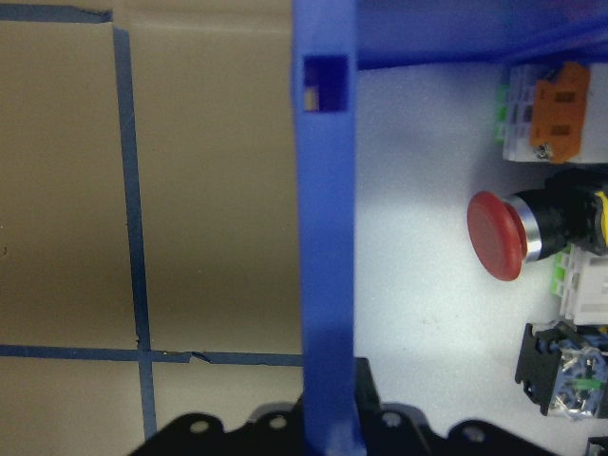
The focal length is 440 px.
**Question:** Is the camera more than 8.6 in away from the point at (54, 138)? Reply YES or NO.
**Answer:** YES

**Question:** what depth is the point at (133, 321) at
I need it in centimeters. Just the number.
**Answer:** 33

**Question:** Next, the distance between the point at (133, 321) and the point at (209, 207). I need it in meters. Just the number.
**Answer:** 0.11

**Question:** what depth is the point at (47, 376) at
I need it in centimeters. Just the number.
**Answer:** 34

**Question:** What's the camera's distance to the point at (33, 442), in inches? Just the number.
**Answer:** 14

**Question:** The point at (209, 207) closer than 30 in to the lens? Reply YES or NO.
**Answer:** YES

